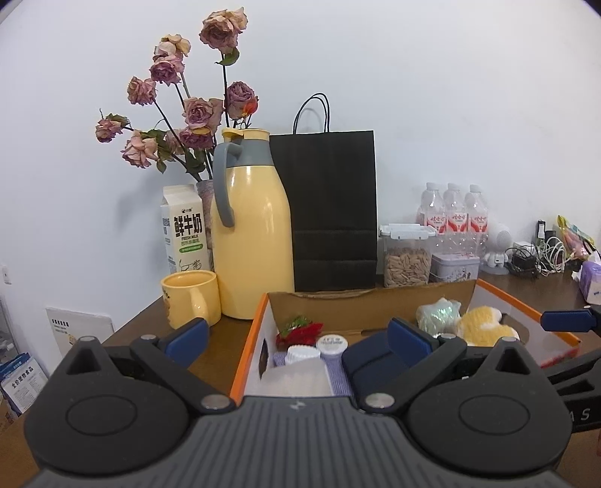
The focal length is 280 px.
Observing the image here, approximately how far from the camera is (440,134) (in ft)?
2.00

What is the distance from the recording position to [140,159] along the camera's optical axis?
0.44m

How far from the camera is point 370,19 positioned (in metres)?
0.55

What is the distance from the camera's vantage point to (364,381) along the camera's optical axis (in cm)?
23.2

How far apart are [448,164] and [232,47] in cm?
56.8

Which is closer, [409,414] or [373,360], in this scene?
[409,414]

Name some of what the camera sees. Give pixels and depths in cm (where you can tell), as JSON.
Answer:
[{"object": "navy pouch", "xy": [370, 363], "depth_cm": 25.3}, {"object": "white-capped bottle", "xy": [300, 354]}, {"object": "yellow mug", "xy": [191, 298], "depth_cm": 38.0}, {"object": "red strawberry toy", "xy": [300, 330], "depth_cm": 33.5}]

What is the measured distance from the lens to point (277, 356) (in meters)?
0.32

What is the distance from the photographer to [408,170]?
637 mm

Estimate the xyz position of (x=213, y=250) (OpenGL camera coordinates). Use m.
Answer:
(-0.143, 0.000, -0.461)

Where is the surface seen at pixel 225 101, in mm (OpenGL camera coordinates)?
(-134, 276, -455)

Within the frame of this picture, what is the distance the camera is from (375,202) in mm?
542

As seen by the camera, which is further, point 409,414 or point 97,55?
point 97,55

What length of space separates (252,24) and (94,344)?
2.676 ft

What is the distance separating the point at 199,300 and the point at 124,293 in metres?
0.56

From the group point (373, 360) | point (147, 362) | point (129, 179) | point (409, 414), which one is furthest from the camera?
point (129, 179)

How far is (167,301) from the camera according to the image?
0.41 meters

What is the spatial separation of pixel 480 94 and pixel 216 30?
2.253 ft
